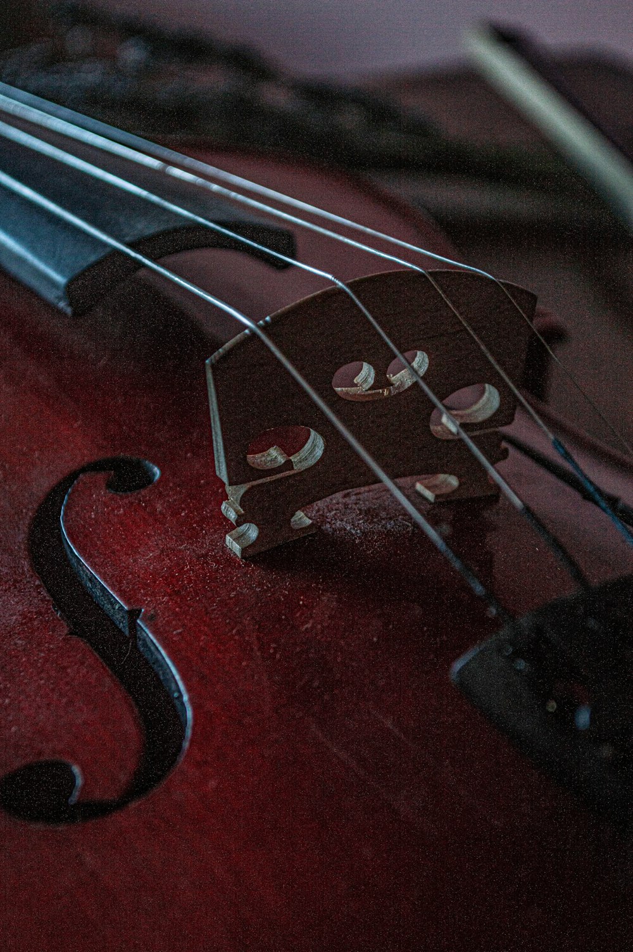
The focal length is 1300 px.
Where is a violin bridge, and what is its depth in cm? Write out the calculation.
Location: (364, 399)
Opposite edges: (218, 473), (532, 313)
Span in the image = √((532 - 218)² + (473 - 313)²) = 352 px
Physical span ≈ 4.3 cm
Depth = focal length · physical span / span in the image = 1300 · 4.3 / 352 = 15.9 cm
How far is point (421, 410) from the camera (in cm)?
16.2
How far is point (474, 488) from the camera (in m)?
0.170
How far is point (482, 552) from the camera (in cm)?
16.4
